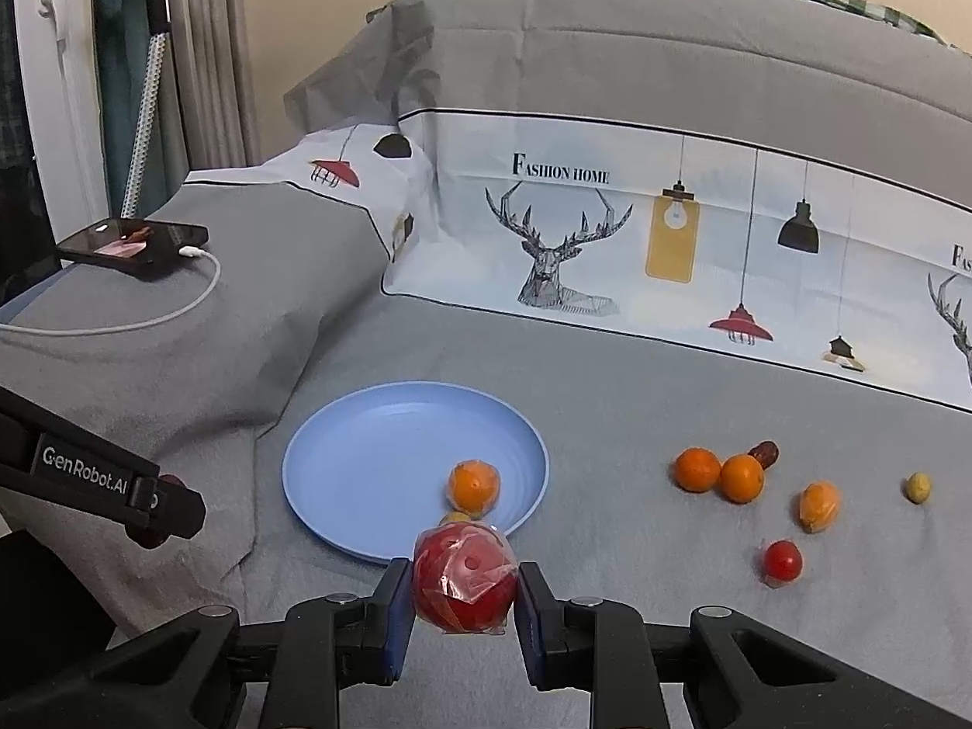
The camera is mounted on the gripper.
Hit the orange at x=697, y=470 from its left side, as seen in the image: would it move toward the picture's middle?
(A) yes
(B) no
(B)
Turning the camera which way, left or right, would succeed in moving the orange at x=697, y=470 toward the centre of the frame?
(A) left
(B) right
(B)
